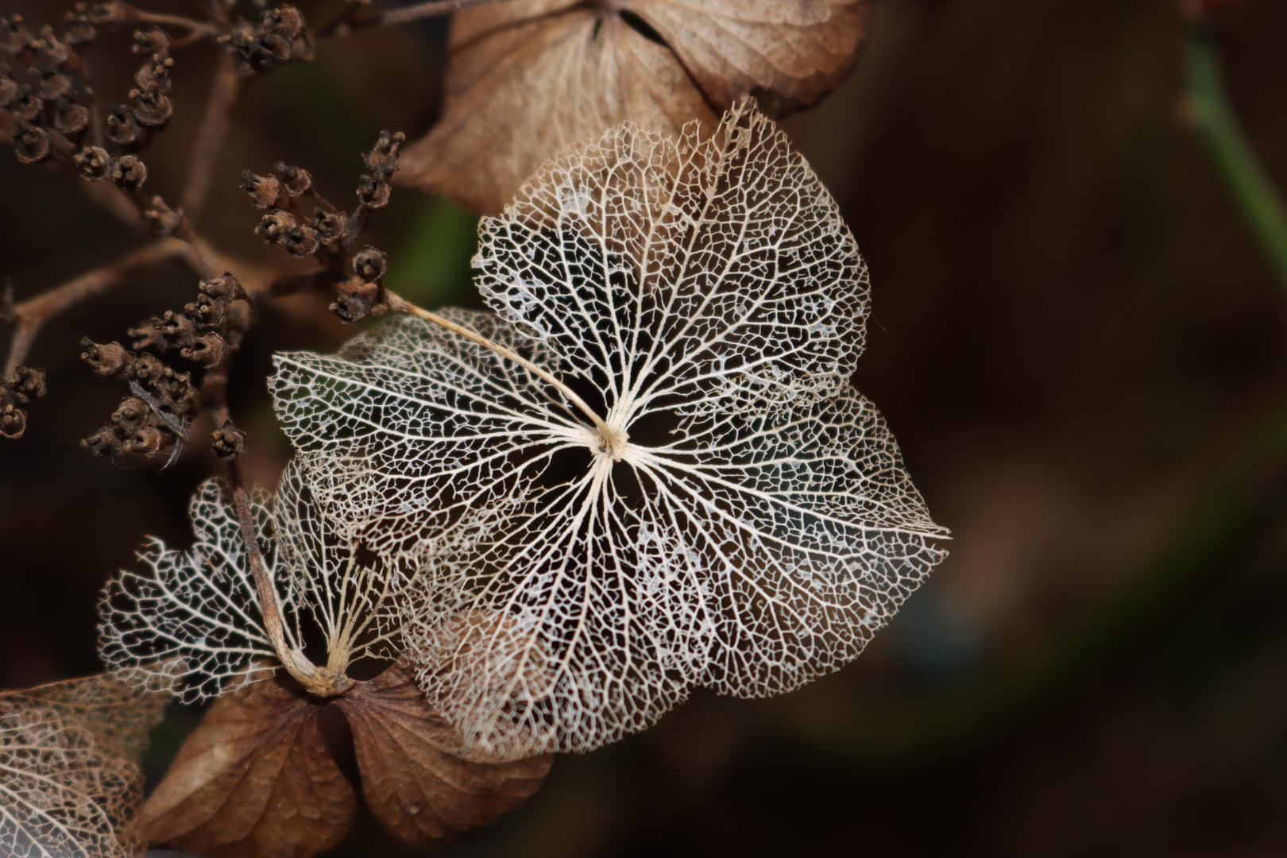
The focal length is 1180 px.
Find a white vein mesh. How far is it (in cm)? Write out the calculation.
Pixel: (662, 516)
Edges: (481, 743), (786, 145)
Apparent size = √((786 - 481)² + (743 - 145)²) = 671 px
Actual size ≈ 4.1 cm
Distance = focal length · actual size / apparent size = 1180 · 4.1 / 671 = 7.2 cm
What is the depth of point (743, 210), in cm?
7.1
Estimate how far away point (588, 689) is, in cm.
6.8
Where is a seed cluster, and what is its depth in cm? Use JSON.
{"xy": [331, 226], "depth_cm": 6.7}
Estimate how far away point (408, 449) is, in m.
0.072
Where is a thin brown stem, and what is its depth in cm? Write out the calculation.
Pixel: (508, 354)
Edges: (388, 292), (624, 438)
Apparent size = √((624 - 388)² + (438 - 292)²) = 278 px
Actual size ≈ 1.7 cm
Distance = focal length · actual size / apparent size = 1180 · 1.7 / 278 = 7.2 cm
